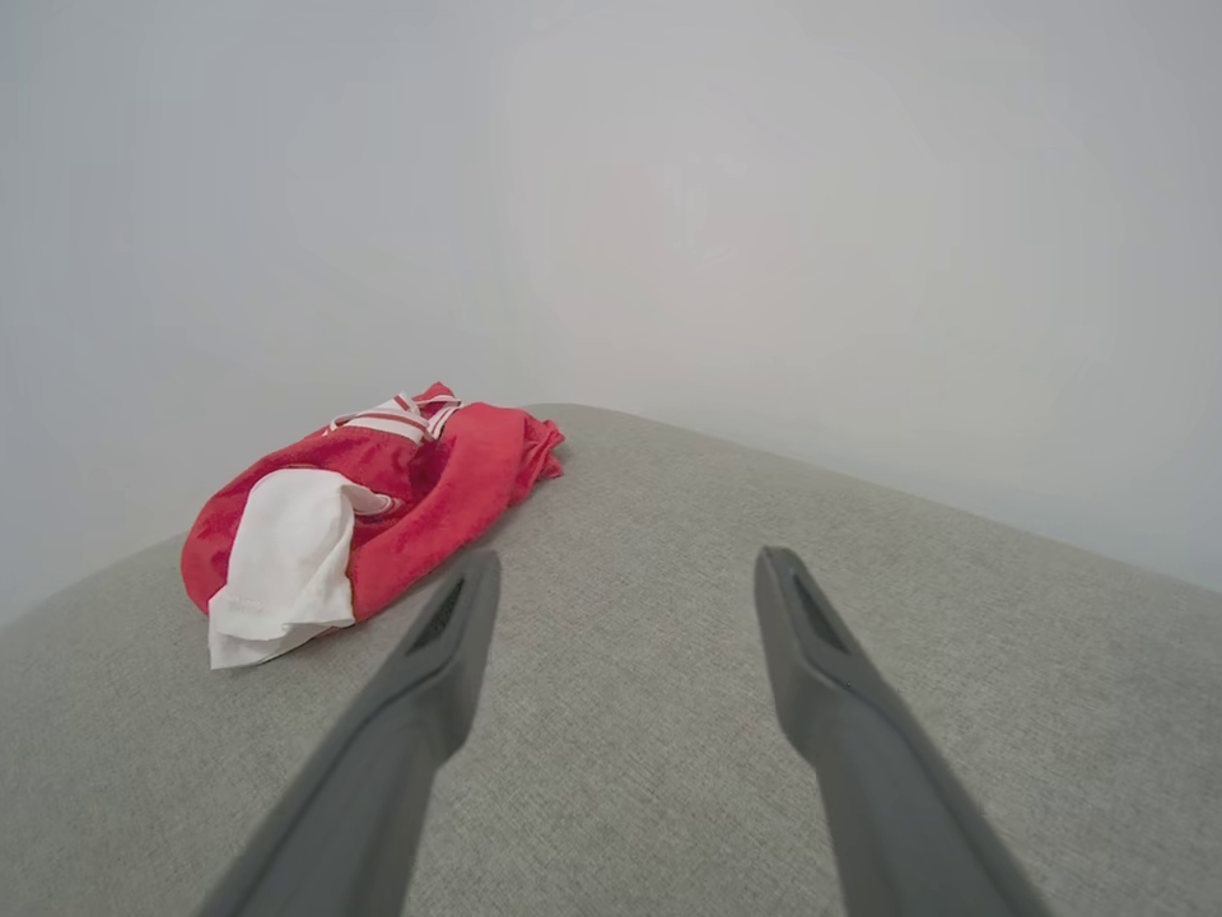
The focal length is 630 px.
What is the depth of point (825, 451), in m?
0.591
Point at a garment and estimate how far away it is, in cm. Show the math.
Position in the image: (354, 507)
Edge pixels: (196, 603), (535, 417)
Size in the image = sqrt((535 - 196)**2 + (603 - 417)**2) = 387 px
True size ~ 22.0 cm
Distance = focal length * true size / size in the image = 630 * 22.0 / 387 = 35.8 cm
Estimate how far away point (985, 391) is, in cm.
47.8
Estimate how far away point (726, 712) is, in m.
0.243
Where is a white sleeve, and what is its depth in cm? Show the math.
Position in the image: (281, 603)
Edge pixels: (268, 658), (323, 470)
Size in the image = sqrt((323 - 268)**2 + (658 - 470)**2) = 196 px
True size ~ 9.5 cm
Distance = focal length * true size / size in the image = 630 * 9.5 / 196 = 30.5 cm
